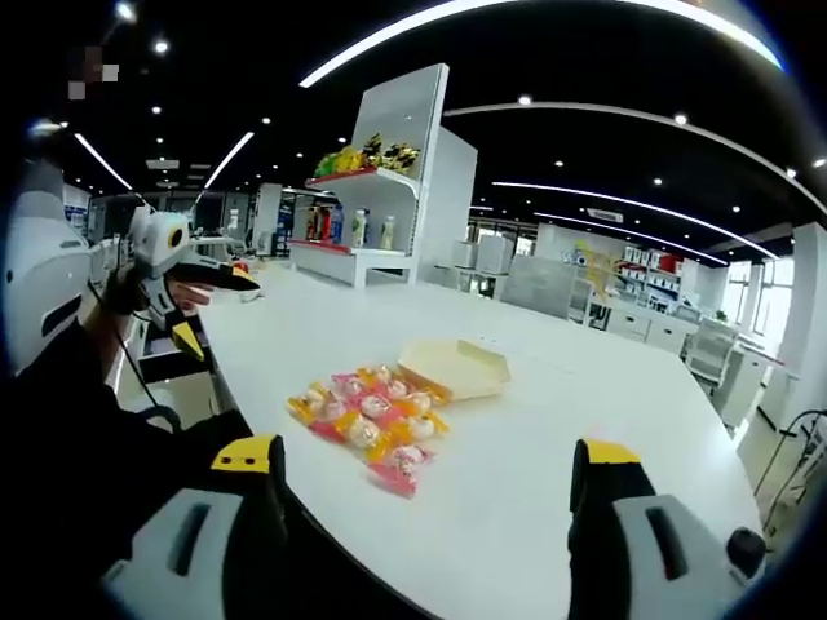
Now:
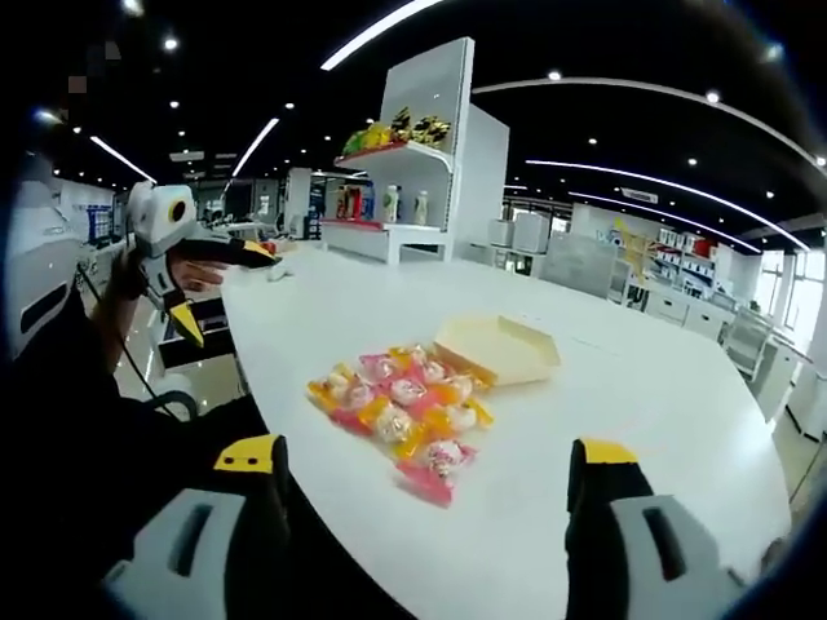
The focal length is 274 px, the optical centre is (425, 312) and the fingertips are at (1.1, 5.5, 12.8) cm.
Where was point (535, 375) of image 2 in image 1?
[488, 390]
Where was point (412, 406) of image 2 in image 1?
[379, 418]
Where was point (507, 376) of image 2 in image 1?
[462, 392]
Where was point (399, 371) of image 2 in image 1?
[367, 389]
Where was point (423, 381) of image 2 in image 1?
[387, 397]
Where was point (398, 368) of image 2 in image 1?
[366, 386]
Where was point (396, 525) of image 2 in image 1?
[370, 513]
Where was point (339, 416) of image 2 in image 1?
[317, 426]
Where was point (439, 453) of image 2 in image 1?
[403, 455]
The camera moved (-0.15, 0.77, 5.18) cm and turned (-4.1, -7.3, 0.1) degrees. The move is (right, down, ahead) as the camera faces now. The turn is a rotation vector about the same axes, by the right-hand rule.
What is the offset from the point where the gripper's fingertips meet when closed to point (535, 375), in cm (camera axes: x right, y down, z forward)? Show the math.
In image 1: (488, 390)
Lens distortion: too large to triangulate
Depth by eye ≈ 34.5 cm
Right of the camera ≈ 15.0 cm
Down from the camera ≈ 8.6 cm
Offset = (right, down, depth) − fingertips = (15.0, 8.6, 34.5) − (1.1, 5.5, 12.8) = (13.9, 3.1, 21.7) cm
Between the fingers? no
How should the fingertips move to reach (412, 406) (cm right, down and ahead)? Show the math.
In image 1: (379, 418)
Lens distortion: too large to triangulate
Depth by eye ≈ 28.4 cm
Right of the camera ≈ -1.4 cm
Down from the camera ≈ 10.2 cm
Offset = (right, down, depth) − fingertips = (-1.4, 10.2, 28.4) − (1.1, 5.5, 12.8) = (-2.5, 4.7, 15.6) cm
Between the fingers? no
